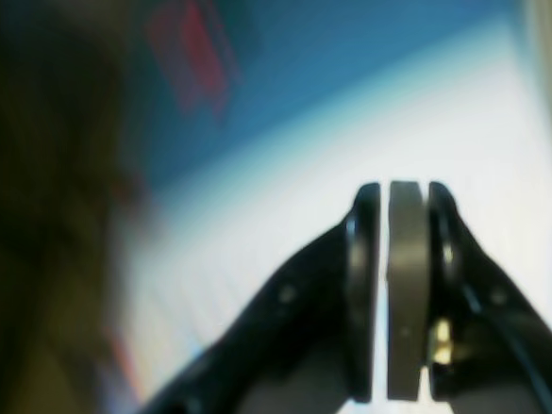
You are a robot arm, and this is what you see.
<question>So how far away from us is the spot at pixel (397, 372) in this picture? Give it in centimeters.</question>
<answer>9.3</answer>
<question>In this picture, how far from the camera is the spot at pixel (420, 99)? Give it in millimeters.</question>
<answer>721</answer>
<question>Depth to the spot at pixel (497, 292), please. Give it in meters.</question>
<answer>0.079</answer>
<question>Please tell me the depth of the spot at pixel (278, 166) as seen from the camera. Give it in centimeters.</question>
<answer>84.5</answer>
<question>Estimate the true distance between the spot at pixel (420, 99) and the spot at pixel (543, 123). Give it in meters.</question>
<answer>0.200</answer>
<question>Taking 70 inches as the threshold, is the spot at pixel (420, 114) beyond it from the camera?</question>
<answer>No</answer>
